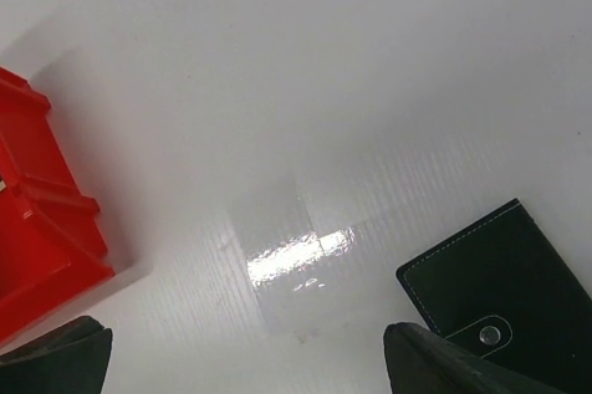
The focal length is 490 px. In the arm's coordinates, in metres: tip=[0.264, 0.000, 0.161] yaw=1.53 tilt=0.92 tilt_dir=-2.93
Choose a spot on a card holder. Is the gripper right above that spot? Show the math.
Card holder: at (495, 290)
Where the gripper would land: (336, 302)
Gap right in the picture: about 0.087 m
Gap up in the picture: about 0.011 m
Picture right, in the arm's axes = (cos(yaw), sin(yaw)) = (cos(1.53), sin(1.53)) = (0.041, 0.999)
Picture up, in the arm's axes = (-sin(yaw), cos(yaw)) = (-0.999, 0.041)
Move = gap right * picture right + gap up * picture up = 0.087 * (0.041, 0.999) + 0.011 * (-0.999, 0.041) = (-0.007, 0.087) m
New position = tip + move = (0.264, 0.000) + (-0.007, 0.087) = (0.257, 0.087) m
Length of the move = sqrt((-0.007)^2 + 0.087^2) = 0.087 m
Lined up (within 0.02 m)? 0.087 >= 0.02, so no
